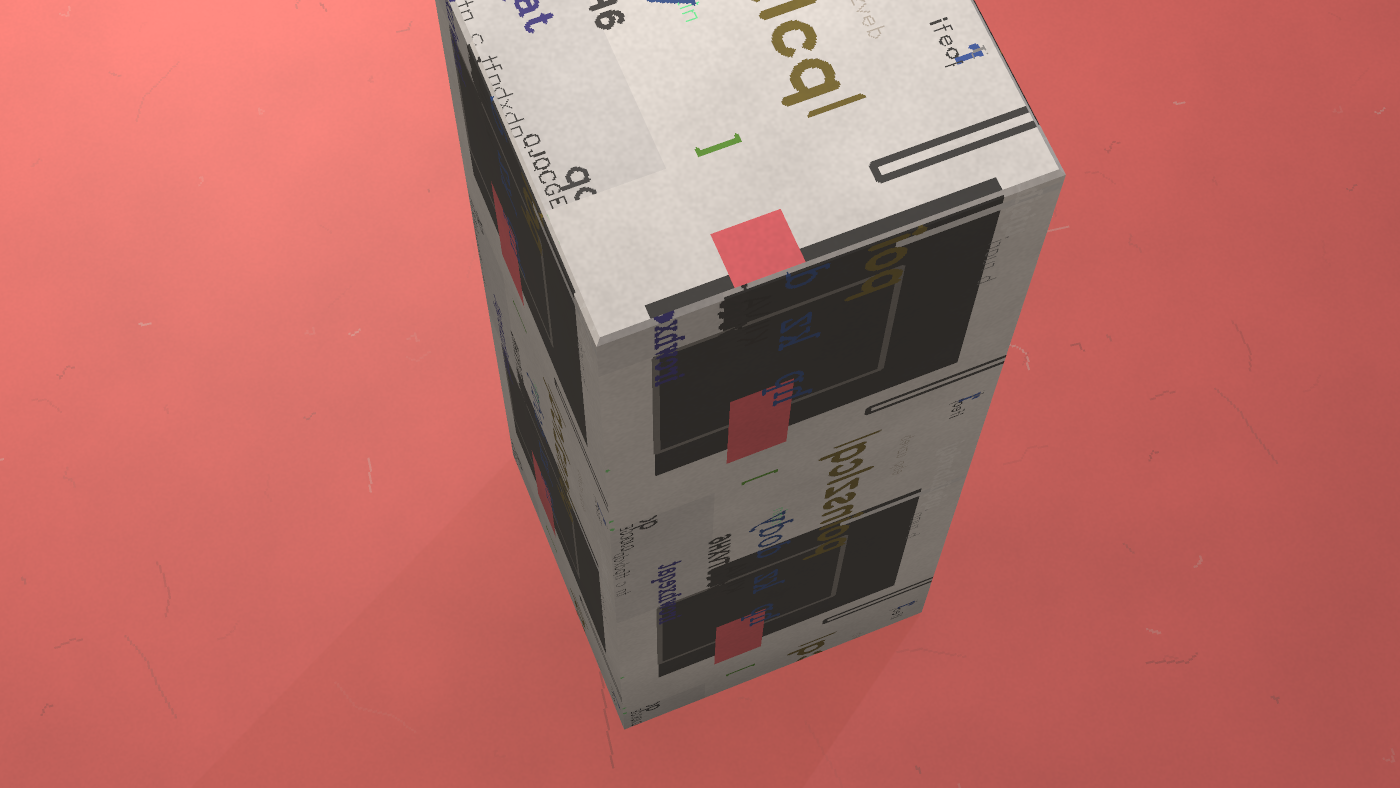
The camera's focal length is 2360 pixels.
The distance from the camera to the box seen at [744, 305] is 32 cm.
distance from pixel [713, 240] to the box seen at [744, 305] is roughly 1 cm
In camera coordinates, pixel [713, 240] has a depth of 32 cm.
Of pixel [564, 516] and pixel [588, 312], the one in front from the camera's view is pixel [588, 312].
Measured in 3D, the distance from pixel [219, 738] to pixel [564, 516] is 10 cm.
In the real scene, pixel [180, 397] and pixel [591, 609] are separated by 12 cm, point to point.
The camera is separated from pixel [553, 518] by 48 cm.
